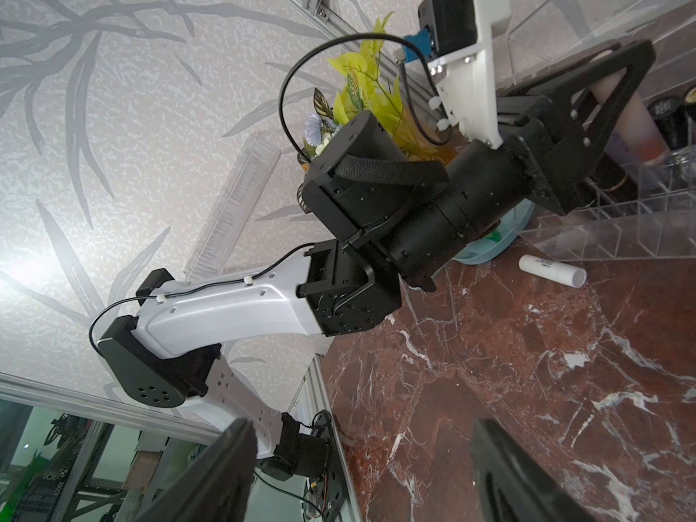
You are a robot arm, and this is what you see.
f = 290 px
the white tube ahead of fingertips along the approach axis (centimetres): 20.6
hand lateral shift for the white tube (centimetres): 19.5 to the right
